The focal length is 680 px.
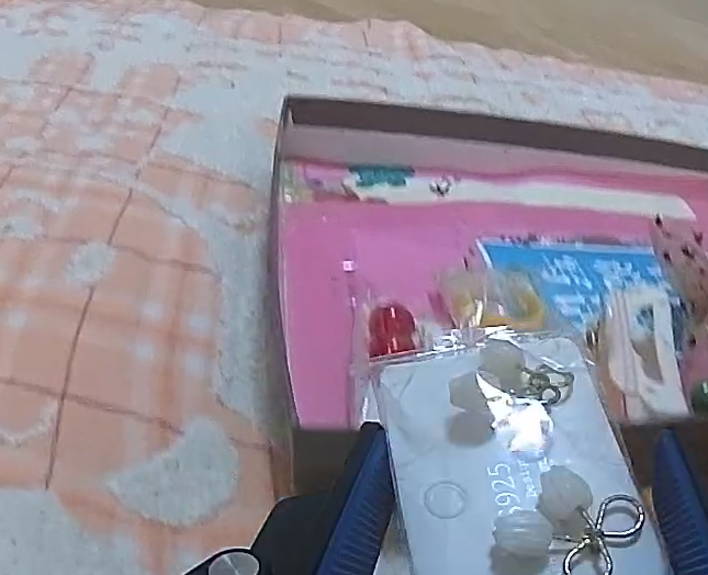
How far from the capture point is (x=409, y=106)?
0.364 m

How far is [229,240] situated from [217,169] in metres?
0.066

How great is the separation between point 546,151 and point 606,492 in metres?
0.314

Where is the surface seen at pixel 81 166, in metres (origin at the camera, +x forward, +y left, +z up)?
(0.334, 0.146, 0.061)

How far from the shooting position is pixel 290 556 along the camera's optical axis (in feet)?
0.286

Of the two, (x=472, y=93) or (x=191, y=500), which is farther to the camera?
(x=472, y=93)

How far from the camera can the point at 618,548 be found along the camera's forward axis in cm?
9.5

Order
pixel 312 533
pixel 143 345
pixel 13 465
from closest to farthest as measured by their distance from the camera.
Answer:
pixel 312 533 < pixel 13 465 < pixel 143 345

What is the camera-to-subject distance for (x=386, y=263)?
0.305m

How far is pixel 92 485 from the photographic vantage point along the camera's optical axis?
0.633 feet

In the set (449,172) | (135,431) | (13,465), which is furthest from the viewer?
(449,172)

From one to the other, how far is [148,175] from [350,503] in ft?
0.905

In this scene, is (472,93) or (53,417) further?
(472,93)

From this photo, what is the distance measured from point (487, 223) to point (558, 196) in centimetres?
6.2

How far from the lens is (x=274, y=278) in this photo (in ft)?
0.781

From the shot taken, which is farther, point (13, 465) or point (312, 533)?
point (13, 465)

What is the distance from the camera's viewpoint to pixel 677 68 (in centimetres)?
72.2

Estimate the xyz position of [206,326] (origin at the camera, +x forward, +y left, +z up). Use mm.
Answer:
(258, 57, -15)

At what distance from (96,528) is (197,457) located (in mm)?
43

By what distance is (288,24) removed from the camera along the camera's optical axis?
570 millimetres

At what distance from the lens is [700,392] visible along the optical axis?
22.0cm

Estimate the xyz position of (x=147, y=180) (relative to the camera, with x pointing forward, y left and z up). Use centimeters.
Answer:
(33.1, 10.7, 5.3)

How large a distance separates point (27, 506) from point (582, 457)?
16.2cm
